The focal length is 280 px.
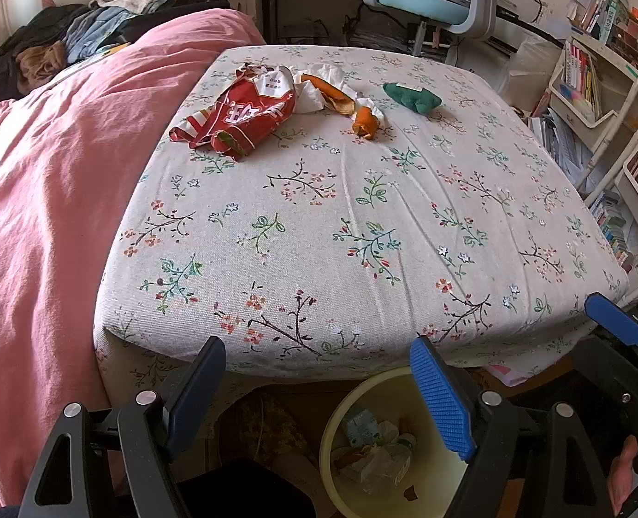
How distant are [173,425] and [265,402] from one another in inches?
16.70

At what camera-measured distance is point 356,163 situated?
227mm

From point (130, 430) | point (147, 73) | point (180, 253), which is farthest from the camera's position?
point (147, 73)

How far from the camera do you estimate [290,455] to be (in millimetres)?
371

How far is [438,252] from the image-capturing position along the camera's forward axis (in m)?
0.183

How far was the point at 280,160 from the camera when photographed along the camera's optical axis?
0.223m

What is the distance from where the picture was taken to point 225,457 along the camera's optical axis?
407mm

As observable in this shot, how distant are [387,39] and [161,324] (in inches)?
62.14

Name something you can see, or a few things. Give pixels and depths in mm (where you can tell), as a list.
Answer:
- pink duvet (42, 187)
- crumpled red snack bag (240, 116)
- floral bed sheet (341, 224): 190 mm
- pale yellow bin (346, 509)

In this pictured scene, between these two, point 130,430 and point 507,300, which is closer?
point 130,430

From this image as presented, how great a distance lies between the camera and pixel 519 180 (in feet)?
0.790

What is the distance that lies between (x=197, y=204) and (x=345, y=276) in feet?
0.390

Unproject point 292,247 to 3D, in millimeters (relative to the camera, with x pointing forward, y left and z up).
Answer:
(176, 17, 7)

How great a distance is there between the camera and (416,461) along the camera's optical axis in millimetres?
363

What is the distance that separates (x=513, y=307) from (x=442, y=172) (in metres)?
0.134

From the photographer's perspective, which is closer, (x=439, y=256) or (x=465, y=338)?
(x=465, y=338)

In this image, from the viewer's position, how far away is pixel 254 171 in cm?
21.4

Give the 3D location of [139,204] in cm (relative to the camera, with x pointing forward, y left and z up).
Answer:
(18.7, 13.9, 4.3)
